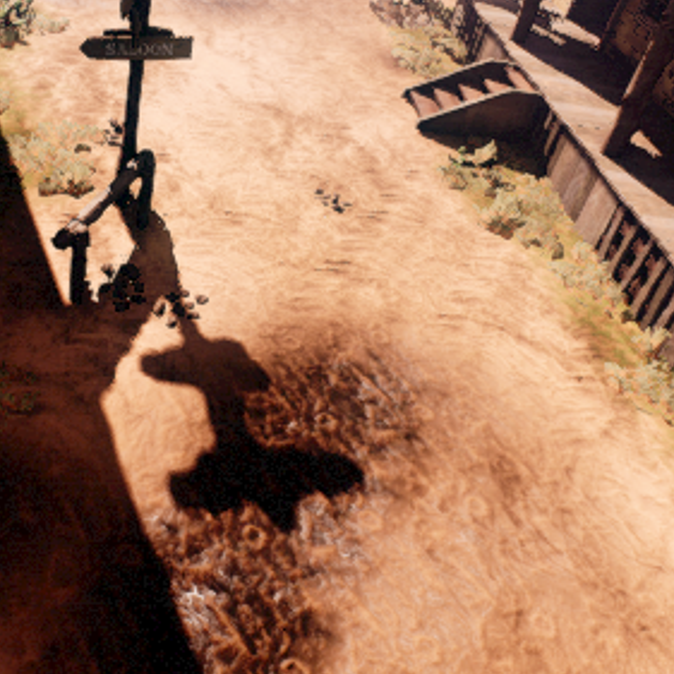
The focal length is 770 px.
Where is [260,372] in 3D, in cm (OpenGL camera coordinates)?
(-78, -29, -757)

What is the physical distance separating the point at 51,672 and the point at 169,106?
8.02 m

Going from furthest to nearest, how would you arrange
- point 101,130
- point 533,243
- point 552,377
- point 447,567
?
point 533,243, point 101,130, point 552,377, point 447,567

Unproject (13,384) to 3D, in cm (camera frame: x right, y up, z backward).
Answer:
(-286, -41, -661)

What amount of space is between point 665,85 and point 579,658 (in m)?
9.32

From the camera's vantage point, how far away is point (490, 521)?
711 cm

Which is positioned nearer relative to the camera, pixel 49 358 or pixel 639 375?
pixel 49 358

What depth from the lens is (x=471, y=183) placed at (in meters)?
11.2

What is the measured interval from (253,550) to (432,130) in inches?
319

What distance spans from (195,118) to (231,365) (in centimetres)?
493

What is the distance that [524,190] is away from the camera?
11569 millimetres

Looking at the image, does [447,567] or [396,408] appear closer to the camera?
[447,567]

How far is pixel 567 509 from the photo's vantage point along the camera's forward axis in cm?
743

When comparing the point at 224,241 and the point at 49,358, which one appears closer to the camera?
the point at 49,358

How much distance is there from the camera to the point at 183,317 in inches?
308

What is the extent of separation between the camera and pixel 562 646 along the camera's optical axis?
650 cm

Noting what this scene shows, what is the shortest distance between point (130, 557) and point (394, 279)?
4.59 m

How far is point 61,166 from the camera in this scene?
29.3 ft

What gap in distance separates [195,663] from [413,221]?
6.27 m

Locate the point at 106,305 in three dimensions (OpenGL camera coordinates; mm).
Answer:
(-2342, 331, -7595)

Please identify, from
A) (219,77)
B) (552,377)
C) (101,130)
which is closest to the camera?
(552,377)

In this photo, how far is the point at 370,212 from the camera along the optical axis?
33.3ft

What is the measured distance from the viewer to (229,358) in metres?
7.59
